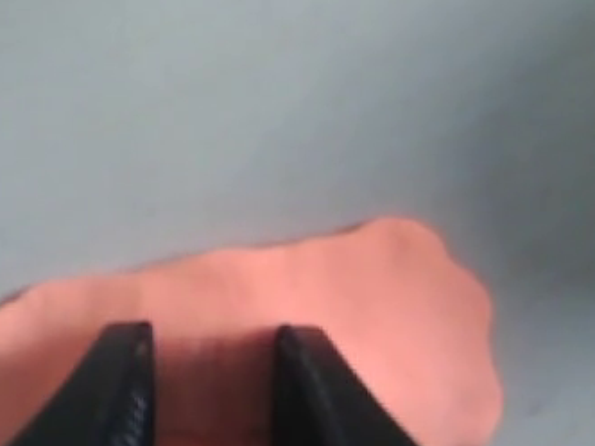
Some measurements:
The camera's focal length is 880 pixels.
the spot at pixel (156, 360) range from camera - 12 cm
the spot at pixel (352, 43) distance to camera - 12 cm
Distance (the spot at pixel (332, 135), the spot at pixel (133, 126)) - 3 cm
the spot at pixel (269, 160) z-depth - 12 cm
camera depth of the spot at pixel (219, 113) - 12 cm
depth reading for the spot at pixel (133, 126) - 12 cm
